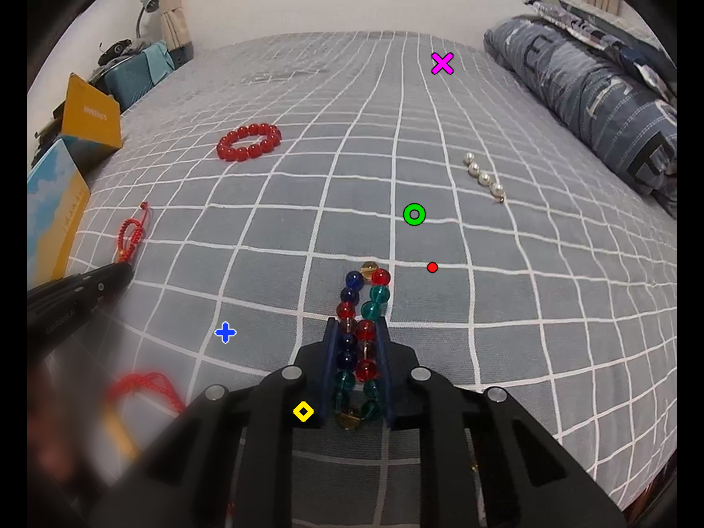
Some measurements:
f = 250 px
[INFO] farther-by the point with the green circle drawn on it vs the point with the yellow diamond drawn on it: 10.8 cm
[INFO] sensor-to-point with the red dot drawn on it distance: 14.4 cm
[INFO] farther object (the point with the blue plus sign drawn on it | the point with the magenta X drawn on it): the point with the magenta X drawn on it
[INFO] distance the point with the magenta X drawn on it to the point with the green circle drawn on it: 73.0 cm
